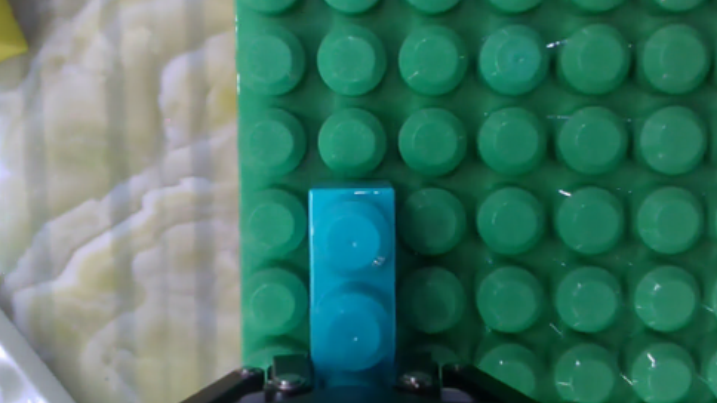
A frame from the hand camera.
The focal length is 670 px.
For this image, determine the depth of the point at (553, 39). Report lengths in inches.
8.5 in
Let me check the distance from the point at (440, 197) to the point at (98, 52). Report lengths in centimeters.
19.6 cm
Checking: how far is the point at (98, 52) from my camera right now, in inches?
12.6 in
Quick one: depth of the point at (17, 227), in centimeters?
33.1 cm
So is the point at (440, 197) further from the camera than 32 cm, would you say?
no
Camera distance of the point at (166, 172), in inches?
12.9 in
